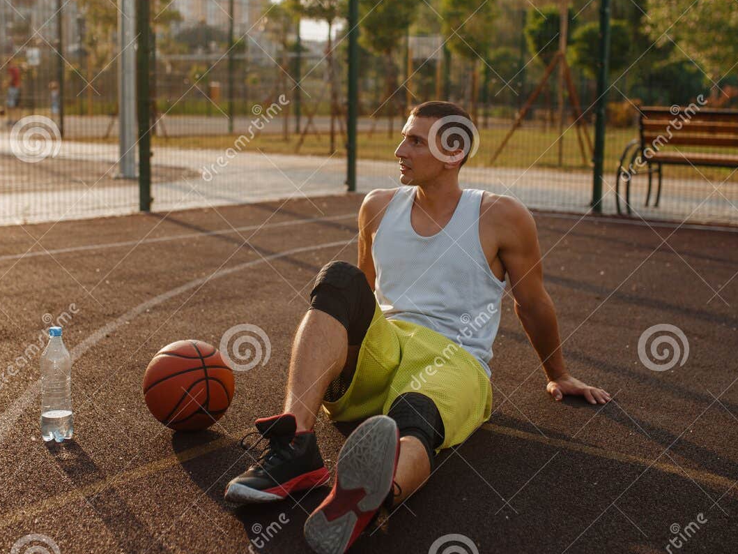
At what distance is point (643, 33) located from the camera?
41502 millimetres

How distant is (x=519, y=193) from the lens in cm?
1432

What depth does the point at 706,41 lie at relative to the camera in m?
29.9

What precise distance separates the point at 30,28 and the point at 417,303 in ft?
45.3

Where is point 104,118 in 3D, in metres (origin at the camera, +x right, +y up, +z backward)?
(-4.21, 2.51, -15.61)

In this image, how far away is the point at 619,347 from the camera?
602 centimetres

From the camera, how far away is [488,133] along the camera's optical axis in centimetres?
1960

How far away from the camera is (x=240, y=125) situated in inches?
700

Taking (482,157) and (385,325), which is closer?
(385,325)

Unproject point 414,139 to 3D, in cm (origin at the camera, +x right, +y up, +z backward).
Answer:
(19, 58, -417)

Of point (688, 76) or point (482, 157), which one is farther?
point (688, 76)

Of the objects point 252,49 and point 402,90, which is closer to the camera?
point 252,49

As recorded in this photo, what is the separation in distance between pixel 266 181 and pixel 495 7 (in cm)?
1787

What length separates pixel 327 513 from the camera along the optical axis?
3017 mm

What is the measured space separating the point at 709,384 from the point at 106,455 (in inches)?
123

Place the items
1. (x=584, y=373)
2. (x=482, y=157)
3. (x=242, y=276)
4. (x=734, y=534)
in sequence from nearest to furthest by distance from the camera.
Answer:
1. (x=734, y=534)
2. (x=584, y=373)
3. (x=242, y=276)
4. (x=482, y=157)

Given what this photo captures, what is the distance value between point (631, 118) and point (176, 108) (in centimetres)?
1646

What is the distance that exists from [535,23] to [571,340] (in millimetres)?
17517

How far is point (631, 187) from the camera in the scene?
14.9 meters

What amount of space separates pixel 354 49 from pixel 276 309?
770 cm

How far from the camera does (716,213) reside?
1253 cm

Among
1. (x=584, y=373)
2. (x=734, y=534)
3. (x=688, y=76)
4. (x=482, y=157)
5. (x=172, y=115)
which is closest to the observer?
(x=734, y=534)

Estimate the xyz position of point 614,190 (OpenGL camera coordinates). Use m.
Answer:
(3.48, 1.23, -14.07)
